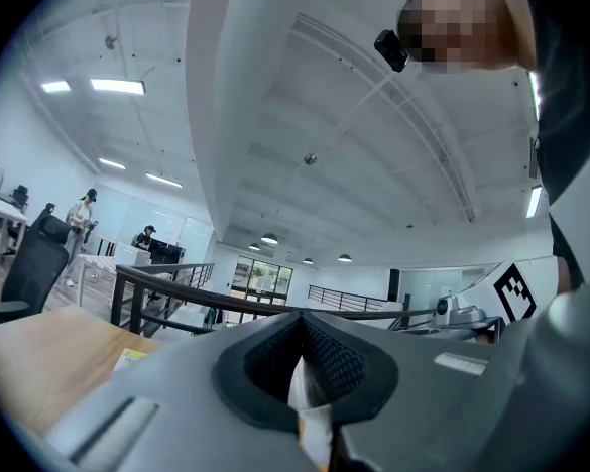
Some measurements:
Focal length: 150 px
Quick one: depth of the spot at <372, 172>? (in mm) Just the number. 3028
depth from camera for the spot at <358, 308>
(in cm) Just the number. 570.0
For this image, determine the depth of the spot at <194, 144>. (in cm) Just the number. 119.0
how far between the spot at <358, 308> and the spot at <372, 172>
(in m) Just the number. 5.266
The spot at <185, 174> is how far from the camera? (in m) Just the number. 4.298
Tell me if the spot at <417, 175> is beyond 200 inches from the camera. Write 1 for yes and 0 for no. 0
